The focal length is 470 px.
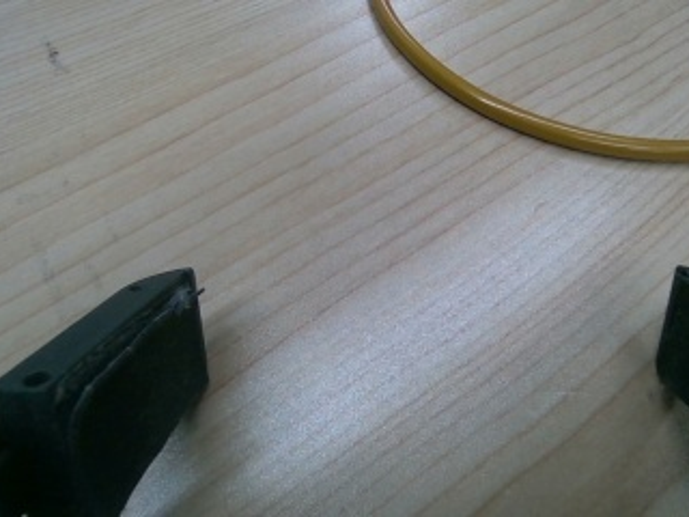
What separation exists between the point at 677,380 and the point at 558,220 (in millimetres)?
44

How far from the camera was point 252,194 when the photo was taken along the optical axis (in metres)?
0.122

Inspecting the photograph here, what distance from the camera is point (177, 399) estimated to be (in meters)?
0.080

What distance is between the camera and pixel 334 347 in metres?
0.102

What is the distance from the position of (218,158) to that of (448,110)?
6.4 cm

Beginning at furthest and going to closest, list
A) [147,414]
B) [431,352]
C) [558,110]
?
[558,110], [431,352], [147,414]

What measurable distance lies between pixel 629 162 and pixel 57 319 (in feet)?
0.479

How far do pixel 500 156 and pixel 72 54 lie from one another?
0.133 meters

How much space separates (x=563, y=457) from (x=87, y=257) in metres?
0.116

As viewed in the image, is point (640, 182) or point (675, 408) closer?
point (675, 408)

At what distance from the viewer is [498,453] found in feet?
0.295

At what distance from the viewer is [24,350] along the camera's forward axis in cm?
10.9

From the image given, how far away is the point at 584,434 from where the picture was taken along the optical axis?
0.090 meters

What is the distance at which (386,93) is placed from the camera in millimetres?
133

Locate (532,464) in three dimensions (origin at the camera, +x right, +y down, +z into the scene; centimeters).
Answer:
(3.7, 4.0, 8.9)

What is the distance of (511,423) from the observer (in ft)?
0.303

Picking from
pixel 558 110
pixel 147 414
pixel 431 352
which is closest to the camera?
pixel 147 414

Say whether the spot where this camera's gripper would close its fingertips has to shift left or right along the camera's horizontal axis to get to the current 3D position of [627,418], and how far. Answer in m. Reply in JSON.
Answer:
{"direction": "right", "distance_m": 0.039}

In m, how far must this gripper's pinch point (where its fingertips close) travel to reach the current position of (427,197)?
0.024

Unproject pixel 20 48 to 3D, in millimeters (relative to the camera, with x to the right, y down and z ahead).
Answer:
(-100, -65, 153)

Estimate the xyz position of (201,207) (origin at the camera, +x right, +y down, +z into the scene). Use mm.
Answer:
(-36, -13, 121)

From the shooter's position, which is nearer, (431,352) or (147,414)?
(147,414)

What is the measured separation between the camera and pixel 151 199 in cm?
12.3

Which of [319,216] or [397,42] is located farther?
[397,42]

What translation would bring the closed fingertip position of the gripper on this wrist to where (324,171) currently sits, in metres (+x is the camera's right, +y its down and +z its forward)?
(-0.024, -0.030, 0.011)

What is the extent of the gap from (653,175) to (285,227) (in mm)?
96

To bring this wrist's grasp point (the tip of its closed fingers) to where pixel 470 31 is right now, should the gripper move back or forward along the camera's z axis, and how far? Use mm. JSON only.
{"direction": "forward", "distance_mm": 30}
